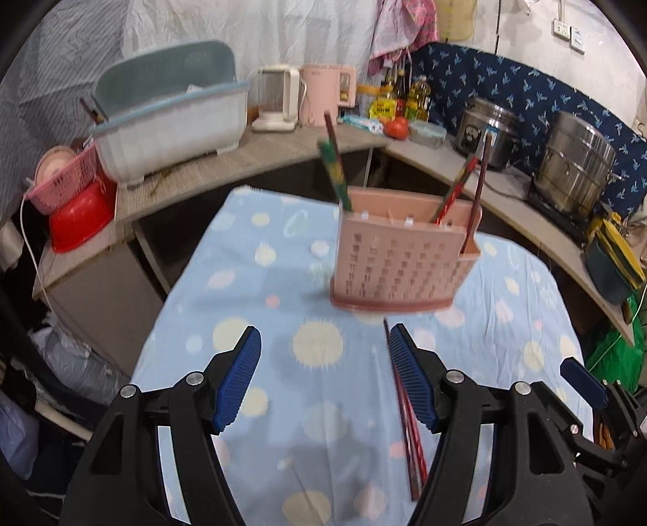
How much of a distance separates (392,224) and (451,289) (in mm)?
153

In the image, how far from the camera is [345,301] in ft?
1.08

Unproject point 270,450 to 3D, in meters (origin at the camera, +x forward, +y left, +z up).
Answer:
(0.196, 0.054, -0.192)

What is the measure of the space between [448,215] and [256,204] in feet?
1.14

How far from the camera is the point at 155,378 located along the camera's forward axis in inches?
8.93

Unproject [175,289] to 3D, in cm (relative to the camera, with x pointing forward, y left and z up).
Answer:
(32.5, 22.3, -4.1)

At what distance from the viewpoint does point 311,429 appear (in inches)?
8.60

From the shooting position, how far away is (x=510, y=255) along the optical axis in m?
0.42

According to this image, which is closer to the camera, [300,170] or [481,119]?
[481,119]

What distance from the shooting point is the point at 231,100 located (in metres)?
0.46

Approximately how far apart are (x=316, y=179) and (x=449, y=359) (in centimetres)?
96.7

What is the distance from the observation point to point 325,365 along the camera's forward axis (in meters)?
0.27

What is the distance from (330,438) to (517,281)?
42.7cm

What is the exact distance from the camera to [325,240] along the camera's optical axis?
0.42m

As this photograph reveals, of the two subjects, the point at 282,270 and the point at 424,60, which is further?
the point at 424,60

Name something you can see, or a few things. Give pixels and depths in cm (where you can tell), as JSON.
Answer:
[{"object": "steel pot", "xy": [574, 174]}, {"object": "dish rack", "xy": [170, 117], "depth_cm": 38.8}, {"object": "rice cooker", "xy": [485, 129]}, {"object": "blue dotted tablecloth", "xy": [259, 307], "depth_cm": 32.2}, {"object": "pink perforated utensil caddy", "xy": [404, 263], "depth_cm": 27.5}]

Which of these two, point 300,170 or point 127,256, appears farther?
point 300,170

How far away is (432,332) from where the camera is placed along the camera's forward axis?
309 mm
